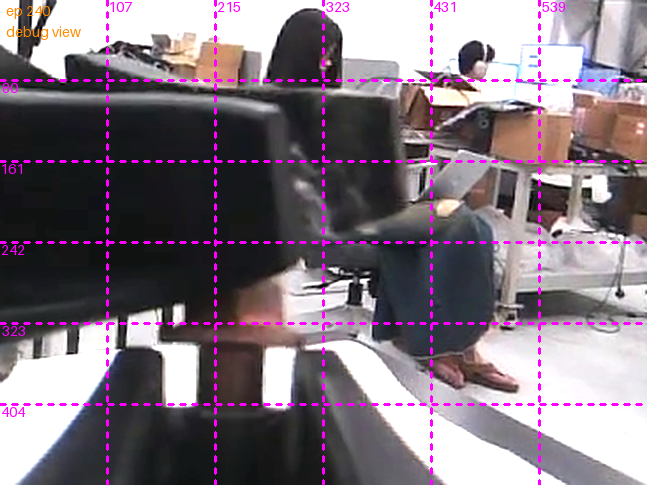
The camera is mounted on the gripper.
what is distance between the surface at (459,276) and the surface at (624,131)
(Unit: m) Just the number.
1.51
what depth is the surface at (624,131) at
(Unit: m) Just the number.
3.87
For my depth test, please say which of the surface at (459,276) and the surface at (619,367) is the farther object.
surface at (619,367)
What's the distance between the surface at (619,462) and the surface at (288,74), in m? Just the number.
1.64
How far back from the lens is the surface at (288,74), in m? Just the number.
3.15
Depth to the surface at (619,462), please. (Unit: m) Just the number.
2.54
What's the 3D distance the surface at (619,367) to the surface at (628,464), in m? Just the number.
0.90
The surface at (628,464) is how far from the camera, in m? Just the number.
2.54
